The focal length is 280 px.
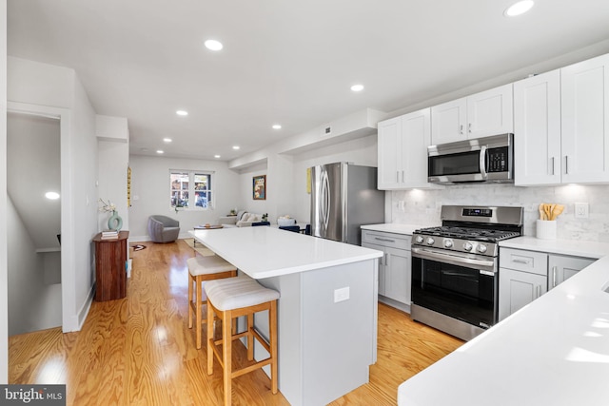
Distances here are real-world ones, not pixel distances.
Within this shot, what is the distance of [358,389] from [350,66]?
2.58m

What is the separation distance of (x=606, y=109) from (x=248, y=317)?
296 centimetres

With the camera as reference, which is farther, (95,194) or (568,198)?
(95,194)

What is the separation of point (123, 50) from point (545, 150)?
3.55m

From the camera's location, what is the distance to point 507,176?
245 centimetres

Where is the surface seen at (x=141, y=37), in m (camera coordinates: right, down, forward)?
(-1.23, -1.25, 2.11)

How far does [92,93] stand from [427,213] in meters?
4.22

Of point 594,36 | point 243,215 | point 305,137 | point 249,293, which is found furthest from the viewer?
point 243,215

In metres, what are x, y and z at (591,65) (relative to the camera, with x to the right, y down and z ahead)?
(2.08, -1.00, 2.03)

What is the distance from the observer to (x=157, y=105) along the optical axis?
3.64 m

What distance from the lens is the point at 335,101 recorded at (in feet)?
11.3

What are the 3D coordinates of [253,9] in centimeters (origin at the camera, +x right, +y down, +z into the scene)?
(-33, -126, 182)

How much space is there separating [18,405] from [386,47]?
129 inches

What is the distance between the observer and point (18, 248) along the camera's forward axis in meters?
3.58

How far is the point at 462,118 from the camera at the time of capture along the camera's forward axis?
2.78 meters

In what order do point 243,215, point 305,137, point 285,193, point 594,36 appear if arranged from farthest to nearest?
1. point 243,215
2. point 285,193
3. point 305,137
4. point 594,36

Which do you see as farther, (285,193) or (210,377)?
(285,193)

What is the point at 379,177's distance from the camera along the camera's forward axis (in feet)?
12.0

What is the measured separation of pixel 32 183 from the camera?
3.36m

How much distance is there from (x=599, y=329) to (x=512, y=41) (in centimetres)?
225

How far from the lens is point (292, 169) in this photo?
620cm

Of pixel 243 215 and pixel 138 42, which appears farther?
pixel 243 215

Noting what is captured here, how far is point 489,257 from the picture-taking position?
2.30 metres
